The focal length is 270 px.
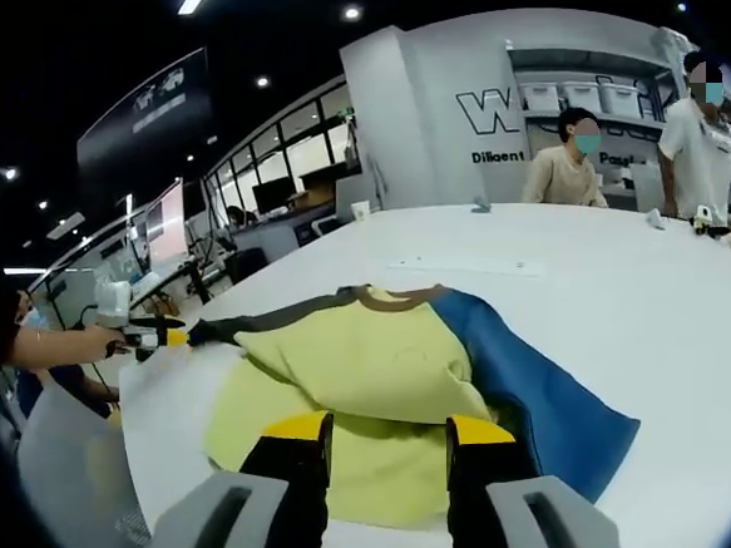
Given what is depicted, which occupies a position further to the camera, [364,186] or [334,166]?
[334,166]

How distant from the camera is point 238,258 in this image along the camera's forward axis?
2.486m

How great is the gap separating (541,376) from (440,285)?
0.211 metres

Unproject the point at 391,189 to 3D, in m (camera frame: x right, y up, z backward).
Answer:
(0.267, 0.880, -2.671)

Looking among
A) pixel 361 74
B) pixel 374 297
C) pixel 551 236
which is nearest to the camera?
pixel 374 297

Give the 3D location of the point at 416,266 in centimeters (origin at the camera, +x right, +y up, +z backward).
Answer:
(9.8, 1.5, -50.4)

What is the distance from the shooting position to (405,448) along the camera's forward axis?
0.557 ft

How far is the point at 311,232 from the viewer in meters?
2.416

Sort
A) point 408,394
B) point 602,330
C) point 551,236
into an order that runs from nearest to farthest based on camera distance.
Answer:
point 408,394, point 602,330, point 551,236

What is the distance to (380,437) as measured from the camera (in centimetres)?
18.5

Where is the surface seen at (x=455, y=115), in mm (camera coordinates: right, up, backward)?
(871, 1610, -2218)

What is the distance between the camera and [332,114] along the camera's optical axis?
346.3 cm

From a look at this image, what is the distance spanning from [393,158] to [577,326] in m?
2.606

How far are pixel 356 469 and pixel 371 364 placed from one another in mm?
123

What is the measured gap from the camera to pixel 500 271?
401 mm

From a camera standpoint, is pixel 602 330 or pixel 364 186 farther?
pixel 364 186

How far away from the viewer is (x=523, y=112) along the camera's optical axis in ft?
4.596

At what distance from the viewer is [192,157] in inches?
171.64

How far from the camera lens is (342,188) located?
8.055 feet

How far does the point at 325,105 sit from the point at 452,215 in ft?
11.953

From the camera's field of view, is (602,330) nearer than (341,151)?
Yes

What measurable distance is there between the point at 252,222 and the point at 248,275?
0.737 metres

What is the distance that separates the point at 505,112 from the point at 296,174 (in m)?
3.440
